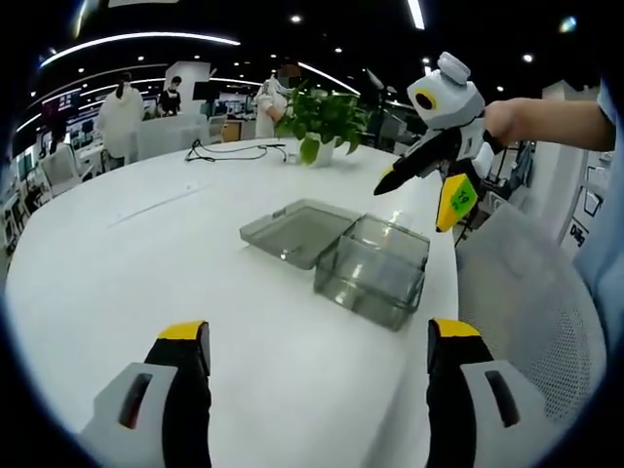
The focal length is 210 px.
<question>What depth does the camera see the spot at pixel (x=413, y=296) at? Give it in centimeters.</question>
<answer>18.7 cm</answer>
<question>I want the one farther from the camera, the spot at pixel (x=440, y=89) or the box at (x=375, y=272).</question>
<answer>the box at (x=375, y=272)</answer>
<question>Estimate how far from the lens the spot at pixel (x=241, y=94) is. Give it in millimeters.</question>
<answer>4340 mm</answer>
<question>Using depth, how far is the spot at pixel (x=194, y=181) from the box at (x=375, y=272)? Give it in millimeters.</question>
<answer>508 mm</answer>
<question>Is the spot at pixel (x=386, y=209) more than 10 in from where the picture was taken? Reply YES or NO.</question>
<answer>YES</answer>
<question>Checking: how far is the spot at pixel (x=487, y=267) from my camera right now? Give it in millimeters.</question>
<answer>271 mm</answer>
